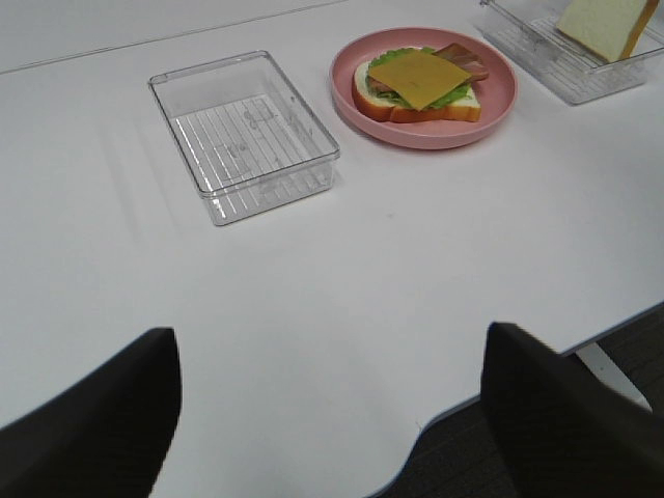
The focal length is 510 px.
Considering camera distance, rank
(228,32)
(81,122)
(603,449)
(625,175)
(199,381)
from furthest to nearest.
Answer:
(228,32), (81,122), (625,175), (199,381), (603,449)

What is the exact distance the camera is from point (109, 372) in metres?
0.094

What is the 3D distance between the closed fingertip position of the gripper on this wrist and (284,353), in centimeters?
27.8

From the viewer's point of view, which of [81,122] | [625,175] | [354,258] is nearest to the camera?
[354,258]

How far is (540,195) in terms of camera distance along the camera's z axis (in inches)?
19.79

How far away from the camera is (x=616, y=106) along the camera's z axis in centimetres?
59.9

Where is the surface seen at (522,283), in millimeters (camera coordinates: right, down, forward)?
(162, 49, 434)

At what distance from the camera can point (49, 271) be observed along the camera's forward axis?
43.4 centimetres

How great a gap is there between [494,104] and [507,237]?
184 mm

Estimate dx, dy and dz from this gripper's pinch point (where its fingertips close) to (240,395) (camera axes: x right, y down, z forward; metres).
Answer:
(-0.064, 0.089, 0.246)

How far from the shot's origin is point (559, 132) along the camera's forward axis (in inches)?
22.34

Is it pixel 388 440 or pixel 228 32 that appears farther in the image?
pixel 228 32

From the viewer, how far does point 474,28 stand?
0.708 metres

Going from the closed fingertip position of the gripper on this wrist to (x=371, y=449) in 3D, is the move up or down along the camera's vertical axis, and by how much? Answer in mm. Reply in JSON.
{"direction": "down", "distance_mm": 118}

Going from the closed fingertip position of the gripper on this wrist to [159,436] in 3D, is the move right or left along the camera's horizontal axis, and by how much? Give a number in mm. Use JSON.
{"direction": "left", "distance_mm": 35}

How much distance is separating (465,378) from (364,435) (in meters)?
0.086

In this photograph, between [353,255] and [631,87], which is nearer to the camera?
[353,255]

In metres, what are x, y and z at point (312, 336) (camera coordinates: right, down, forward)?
(-0.013, 0.086, 0.398)

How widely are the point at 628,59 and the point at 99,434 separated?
2.138ft

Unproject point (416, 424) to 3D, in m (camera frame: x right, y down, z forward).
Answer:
(0.060, 0.137, 0.356)

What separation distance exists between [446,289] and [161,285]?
237 millimetres

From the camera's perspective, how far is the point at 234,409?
0.360 metres

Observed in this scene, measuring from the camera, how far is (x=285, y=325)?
1.325ft

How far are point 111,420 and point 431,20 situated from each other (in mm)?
733

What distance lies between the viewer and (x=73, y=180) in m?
0.503

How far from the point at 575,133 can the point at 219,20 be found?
48.0cm

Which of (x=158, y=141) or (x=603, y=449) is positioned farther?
(x=158, y=141)
